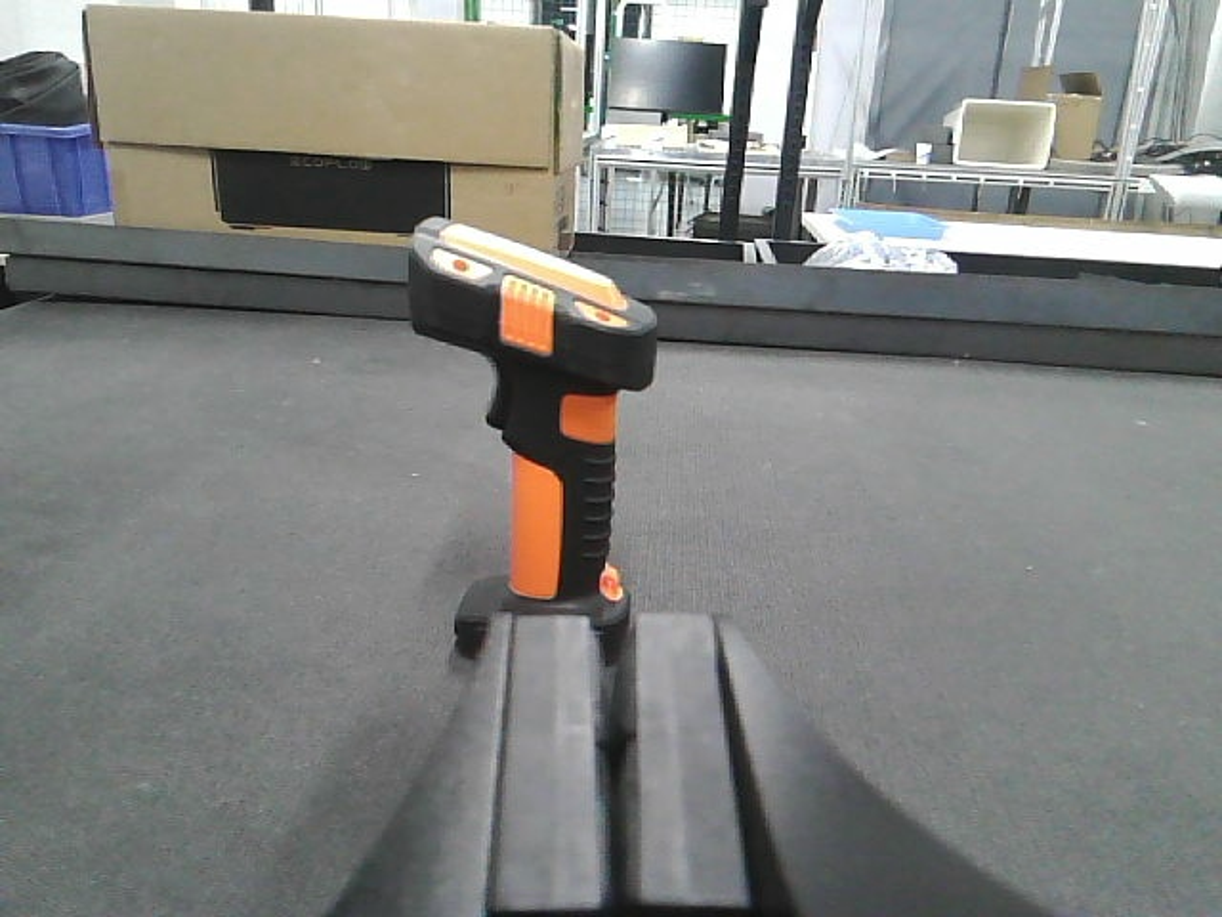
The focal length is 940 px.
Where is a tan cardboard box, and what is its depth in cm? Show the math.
Location: (249, 123)
Opposite edges: (97, 116), (579, 140)
Apparent size = √((579 − 97)² + (140 − 116)²) = 483 px
True size ≈ 49.4 cm
Distance from the camera = focal length × true size / apparent size = 940 × 49.4 / 483 = 96.1 cm
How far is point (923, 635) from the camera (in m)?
0.453
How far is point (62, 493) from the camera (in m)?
0.555
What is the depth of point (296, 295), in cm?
99.7
